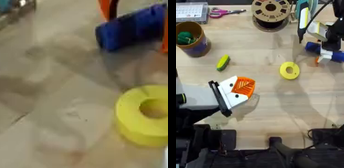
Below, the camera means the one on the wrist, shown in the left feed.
Are the camera and the blue screwdriver located at [133, 27] separated by more than 70 centimeters? no
Compute the depth of the point at [135, 166] in camera coordinates. about 38.2 centimeters
For this image, determine the depth of the point at [55, 84]. about 50.2 centimeters
Need the closer of the point at [41, 55] and the point at [72, 138] to the camera. the point at [72, 138]
Estimate how far from the lens the point at [96, 139] is. about 41.7 centimeters
What's the z-distance of the point at [153, 157] from the camera? about 39.0 centimeters
What is the depth value of the point at [159, 150]? about 39.6 centimeters
